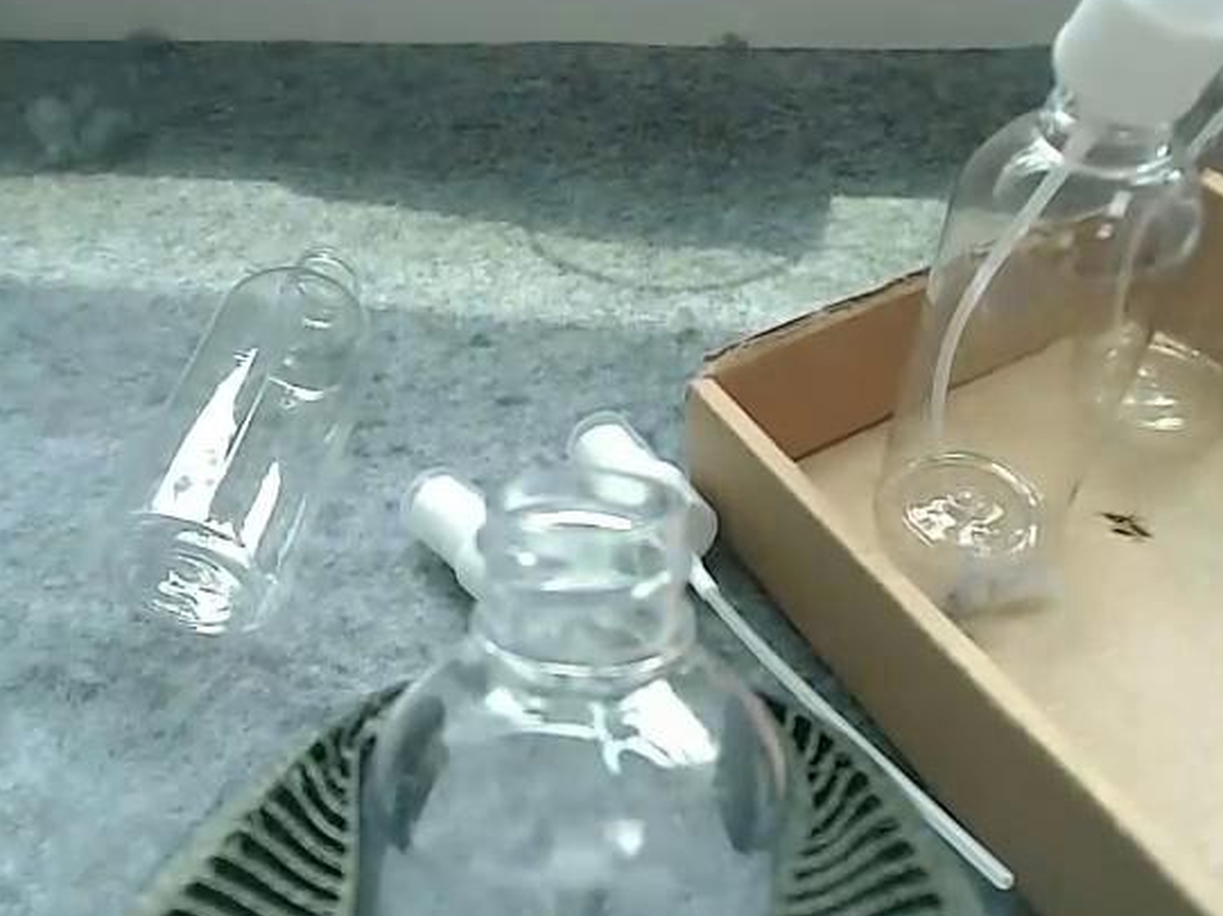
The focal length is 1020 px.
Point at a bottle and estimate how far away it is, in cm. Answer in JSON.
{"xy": [1079, 195], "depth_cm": 16.9}
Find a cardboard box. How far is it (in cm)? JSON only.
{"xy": [1097, 731], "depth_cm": 20.3}
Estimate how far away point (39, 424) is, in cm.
28.1
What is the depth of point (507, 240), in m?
0.325
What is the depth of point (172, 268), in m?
0.325
